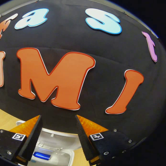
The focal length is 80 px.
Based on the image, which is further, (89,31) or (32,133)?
(89,31)

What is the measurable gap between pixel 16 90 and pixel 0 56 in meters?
0.256

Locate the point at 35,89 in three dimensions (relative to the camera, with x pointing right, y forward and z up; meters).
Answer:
(-0.202, 0.283, -0.030)

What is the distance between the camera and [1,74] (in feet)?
0.814

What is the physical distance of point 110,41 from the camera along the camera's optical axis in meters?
0.253

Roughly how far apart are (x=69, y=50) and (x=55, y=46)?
5.5 centimetres

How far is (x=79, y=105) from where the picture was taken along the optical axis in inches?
12.87

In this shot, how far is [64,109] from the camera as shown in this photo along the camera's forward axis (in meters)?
0.330

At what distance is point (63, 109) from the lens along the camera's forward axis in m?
0.330

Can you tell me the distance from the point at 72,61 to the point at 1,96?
562 millimetres

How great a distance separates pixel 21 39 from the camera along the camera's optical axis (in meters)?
0.210

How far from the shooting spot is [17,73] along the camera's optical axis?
0.848ft

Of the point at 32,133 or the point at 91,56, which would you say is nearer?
the point at 32,133

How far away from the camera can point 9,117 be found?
14.21 inches

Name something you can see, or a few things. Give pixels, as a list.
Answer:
- raised lid (52, 139)
- blue can (41, 155)

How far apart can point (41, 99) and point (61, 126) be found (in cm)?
23.3

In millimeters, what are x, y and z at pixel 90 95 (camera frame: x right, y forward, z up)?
(33, 316, -55)

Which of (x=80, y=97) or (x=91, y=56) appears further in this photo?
(x=80, y=97)
